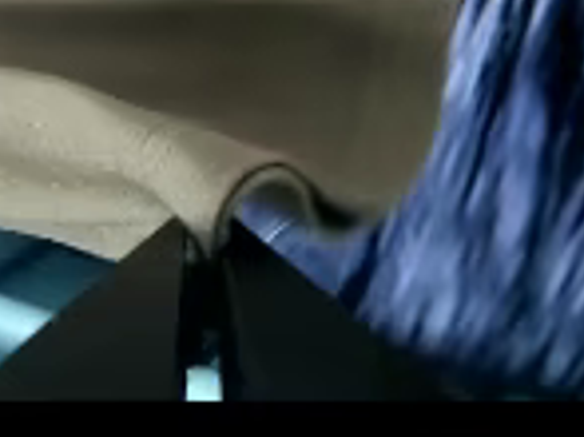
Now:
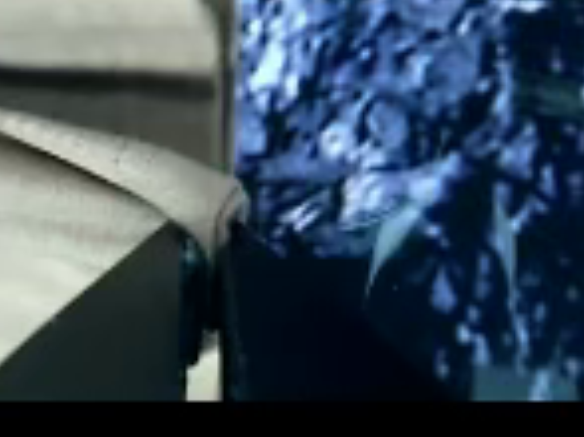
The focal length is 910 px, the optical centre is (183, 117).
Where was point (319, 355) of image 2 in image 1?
on the gripper
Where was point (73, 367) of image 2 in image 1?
on the gripper
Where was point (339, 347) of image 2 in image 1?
on the gripper
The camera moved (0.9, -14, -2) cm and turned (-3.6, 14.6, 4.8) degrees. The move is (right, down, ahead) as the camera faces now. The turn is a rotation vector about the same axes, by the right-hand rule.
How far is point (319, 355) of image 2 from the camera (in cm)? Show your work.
Same point in image 1: it moves with the camera, so can't triangulate
Depth by eye ≈ 13.6 cm
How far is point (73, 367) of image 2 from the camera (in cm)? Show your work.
Same point in image 1: it moves with the camera, so can't triangulate
Depth by eye ≈ 12.8 cm
